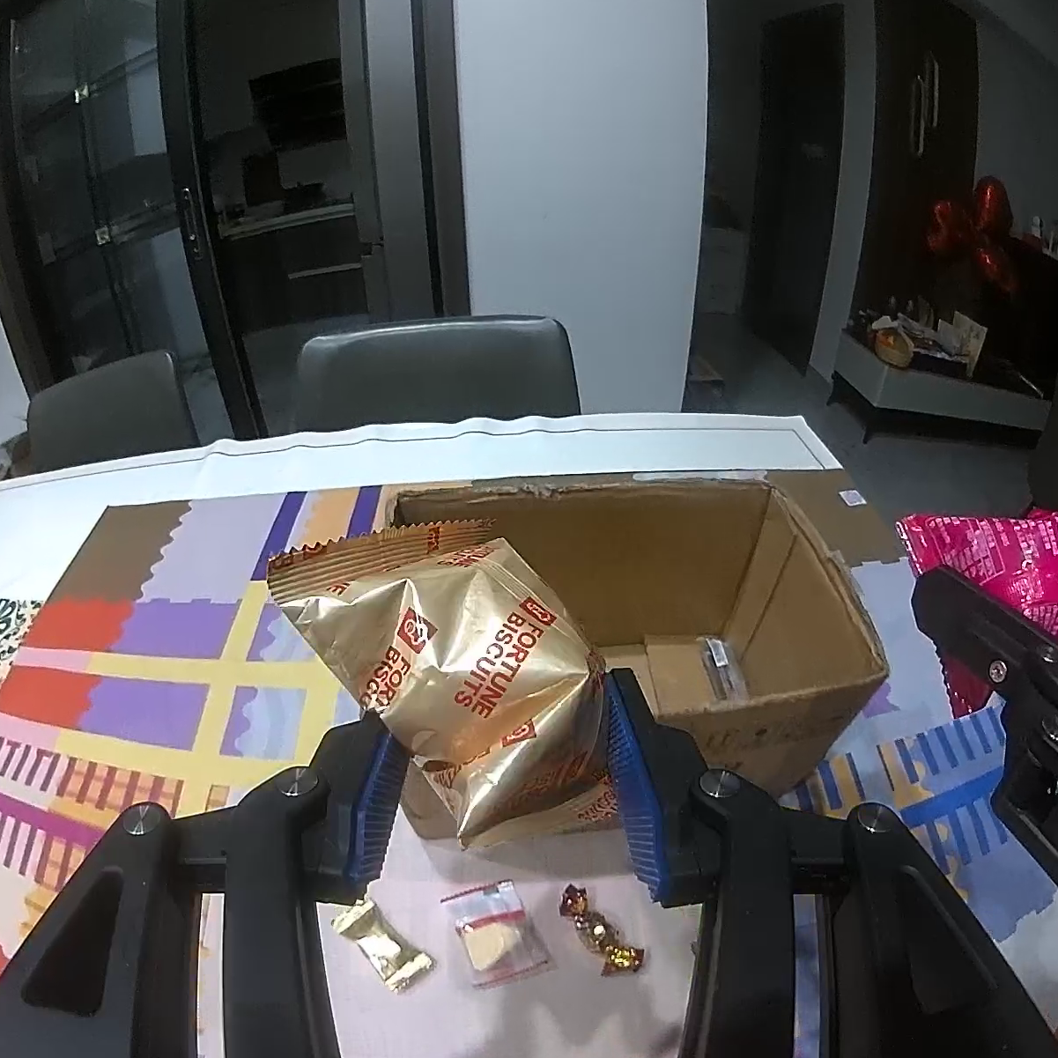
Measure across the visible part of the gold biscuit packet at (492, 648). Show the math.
Physical size ~ 3.9 cm
Opposite edges: (389, 728), (557, 599)
Size in pixels = sqrt((557 - 389)**2 + (728 - 599)**2) = 212 px
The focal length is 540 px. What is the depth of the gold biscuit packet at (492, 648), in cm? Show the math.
Depth = focal length * physical size / size in pixels = 540 * 3.9 / 212 = 9.9 cm
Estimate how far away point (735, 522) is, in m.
0.32
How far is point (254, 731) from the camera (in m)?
0.35
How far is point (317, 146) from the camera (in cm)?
260.1
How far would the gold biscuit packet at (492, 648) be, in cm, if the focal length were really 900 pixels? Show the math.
Depth = focal length * physical size / size in pixels = 900 * 3.9 / 212 = 16.6 cm
